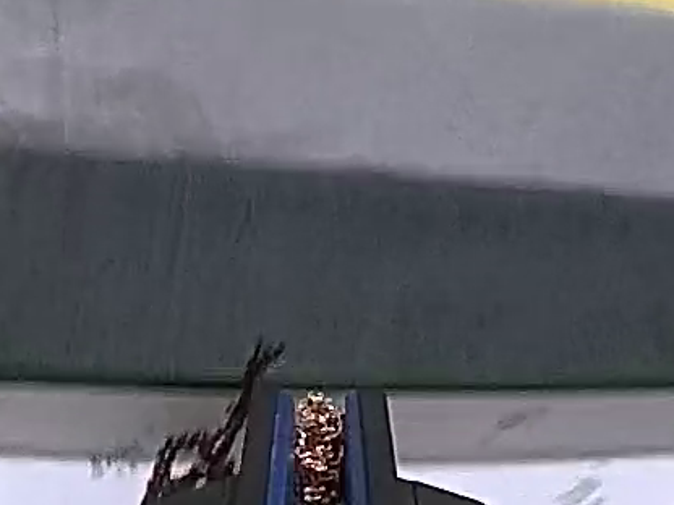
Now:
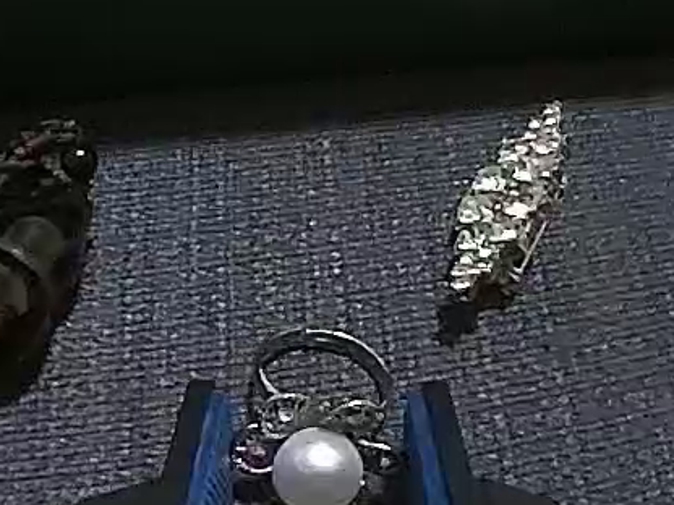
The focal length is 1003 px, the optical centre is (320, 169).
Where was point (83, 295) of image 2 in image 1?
out of view
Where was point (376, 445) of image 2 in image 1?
out of view
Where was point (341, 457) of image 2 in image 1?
out of view
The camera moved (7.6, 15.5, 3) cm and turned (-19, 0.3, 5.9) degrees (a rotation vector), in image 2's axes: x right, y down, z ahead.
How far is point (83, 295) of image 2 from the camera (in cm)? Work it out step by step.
Match in image 1: out of view, so can't triangulate
Depth: about 14.1 cm
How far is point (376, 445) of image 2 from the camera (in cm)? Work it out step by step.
Match in image 1: out of view, so can't triangulate
Depth: about 12.9 cm
